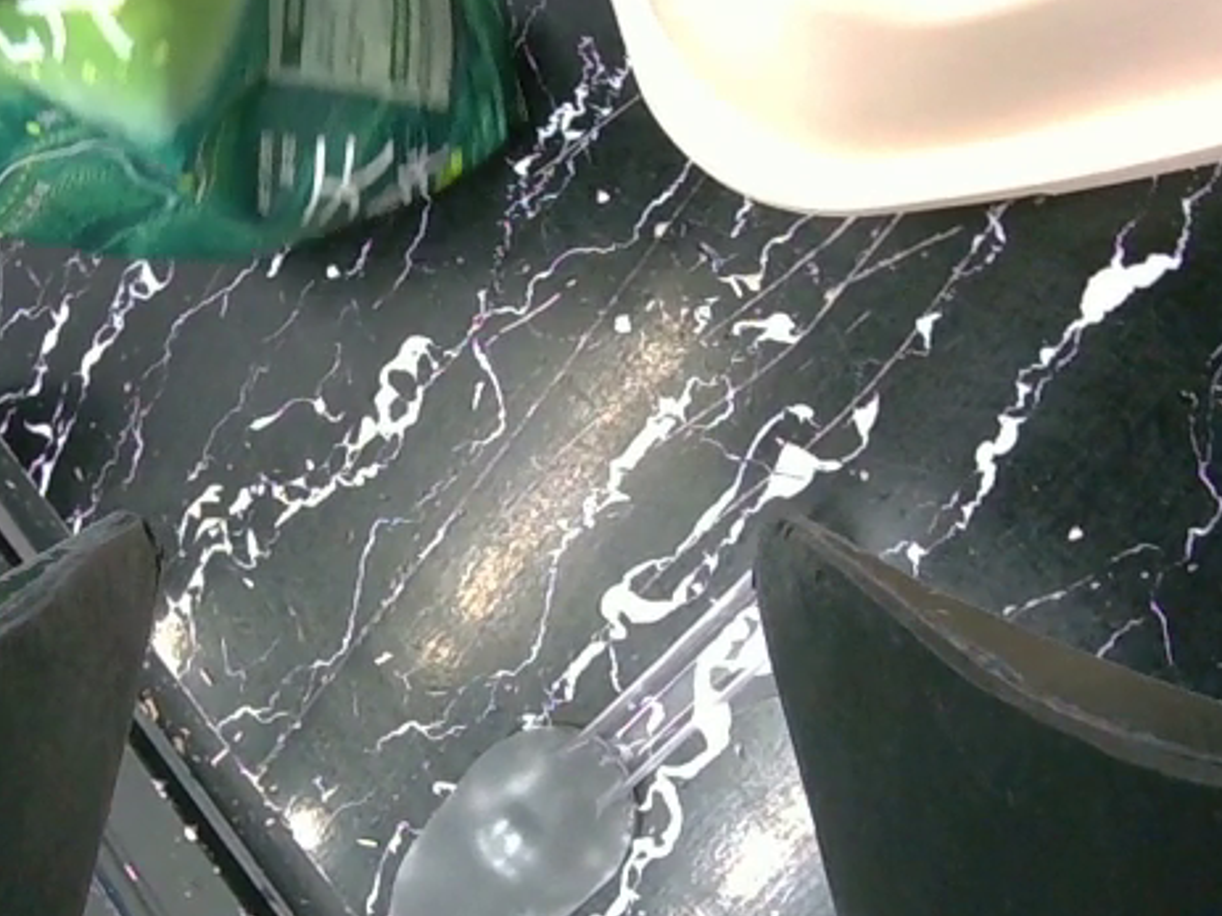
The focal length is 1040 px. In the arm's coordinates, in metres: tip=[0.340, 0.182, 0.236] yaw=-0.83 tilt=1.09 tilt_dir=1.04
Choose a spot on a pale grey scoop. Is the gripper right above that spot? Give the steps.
Pale grey scoop: at (534, 830)
Where the gripper would land: (801, 542)
Error right in the picture ≈ -0.100 m
Error up in the picture ≈ -0.104 m
Picture right, in the arm's axes = (cos(yaw), sin(yaw)) = (cos(-0.83), sin(-0.83)) = (0.675, -0.738)
Picture up, in the arm's axes = (-sin(yaw), cos(yaw)) = (0.738, 0.675)
Move = error right × picture right + error up × picture up = -0.100 × (0.675, -0.738) + (-0.104) × (0.738, 0.675) = (-0.144, 0.004) m
Target = tip + move = (0.340, 0.182) + (-0.144, 0.004) = (0.196, 0.186) m
Distance to move = √((-0.144)² + 0.004²) = 0.144 m
Lined up (within 0.02 m)? 0.144 ≥ 0.02, so no
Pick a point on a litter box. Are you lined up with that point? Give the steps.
Litter box: at (1091, 38)
Where the gripper would land: (801, 542)
Error right in the picture ≈ 0.088 m
Error up in the picture ≈ 0.098 m
Picture right, in the arm's axes = (cos(yaw), sin(yaw)) = (cos(-0.83), sin(-0.83)) = (0.675, -0.738)
Picture up, in the arm's axes = (-sin(yaw), cos(yaw)) = (0.738, 0.675)
Move = error right × picture right + error up × picture up = 0.088 × (0.675, -0.738) + 0.098 × (0.738, 0.675) = (0.132, 0.001) m
Target = tip + move = (0.340, 0.182) + (0.132, 0.001) = (0.472, 0.183) m
Distance to move = √(0.132² + 0.001²) = 0.132 m
Lined up (within 0.02 m)? 0.132 ≥ 0.02, so no
